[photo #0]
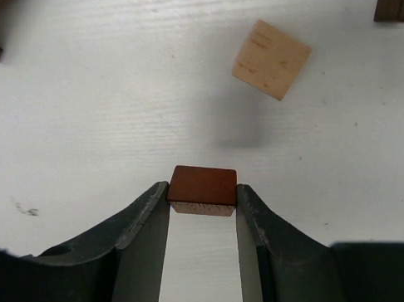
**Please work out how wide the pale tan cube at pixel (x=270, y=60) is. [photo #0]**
Maybe 3.0cm.

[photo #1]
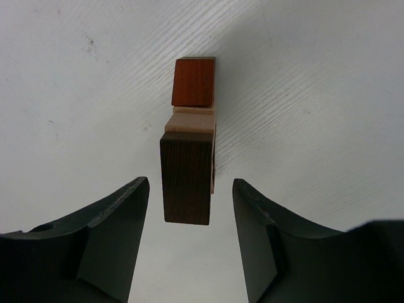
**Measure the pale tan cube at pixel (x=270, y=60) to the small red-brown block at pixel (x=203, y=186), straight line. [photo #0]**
7.0cm

